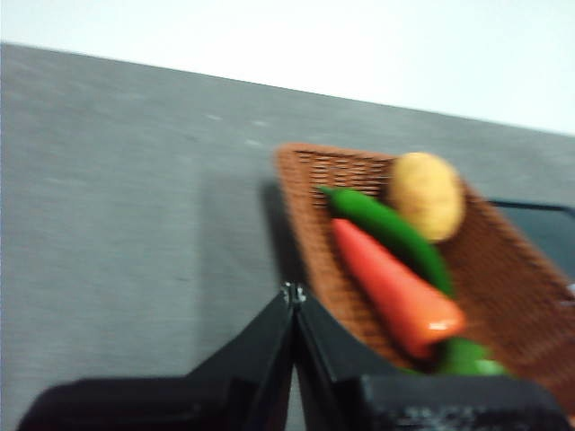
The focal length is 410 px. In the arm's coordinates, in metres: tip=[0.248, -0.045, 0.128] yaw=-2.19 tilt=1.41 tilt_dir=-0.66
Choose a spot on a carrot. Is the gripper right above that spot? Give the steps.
Carrot: pixel (422, 318)
Going straight down, the gripper lands: below the image
Error right in the image ≈ 0.098 m
Error up in the image ≈ 0.083 m
Image right, in the arm's axes = (cos(yaw), sin(yaw)) = (cos(-2.19), sin(-2.19)) = (-0.580, -0.814)
Image up, in the arm's axes = (-sin(yaw), cos(yaw)) = (0.814, -0.580)
Move = error right × image right + error up × image up = 0.098 × (-0.580, -0.814) + 0.083 × (0.814, -0.580) = (0.011, -0.128) m
Target = tip + move = (0.248, -0.045) + (0.011, -0.128) = (0.259, -0.173) m
Length of the move = √(0.011² + (-0.128)²) = 0.128 m
Lined up (within 0.02 m)? 0.128 ≥ 0.02, so no
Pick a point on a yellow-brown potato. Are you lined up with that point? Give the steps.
Yellow-brown potato: pixel (426, 190)
Going straight down, the gripper lands: below the image
Error right in the image ≈ 0.129 m
Error up in the image ≈ 0.219 m
Image right, in the arm's axes = (cos(yaw), sin(yaw)) = (cos(-2.19), sin(-2.19)) = (-0.580, -0.814)
Image up, in the arm's axes = (-sin(yaw), cos(yaw)) = (0.814, -0.580)
Move = error right × image right + error up × image up = 0.129 × (-0.580, -0.814) + 0.219 × (0.814, -0.580) = (0.103, -0.232) m
Target = tip + move = (0.248, -0.045) + (0.103, -0.232) = (0.351, -0.277) m
Length of the move = √(0.103² + (-0.232)²) = 0.254 m
Lined up (within 0.02 m)? 0.254 ≥ 0.02, so no
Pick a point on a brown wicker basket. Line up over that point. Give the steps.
Brown wicker basket: pixel (514, 296)
Going straight down, the gripper lands: below the image
Error right in the image ≈ 0.190 m
Error up in the image ≈ 0.138 m
Image right, in the arm's axes = (cos(yaw), sin(yaw)) = (cos(-2.19), sin(-2.19)) = (-0.580, -0.814)
Image up, in the arm's axes = (-sin(yaw), cos(yaw)) = (0.814, -0.580)
Move = error right × image right + error up × image up = 0.190 × (-0.580, -0.814) + 0.138 × (0.814, -0.580) = (0.002, -0.235) m
Target = tip + move = (0.248, -0.045) + (0.002, -0.235) = (0.250, -0.280) m
Length of the move = √(0.002² + (-0.235)²) = 0.235 m
Already lined up (within 0.02 m)? 0.235 ≥ 0.02, so no
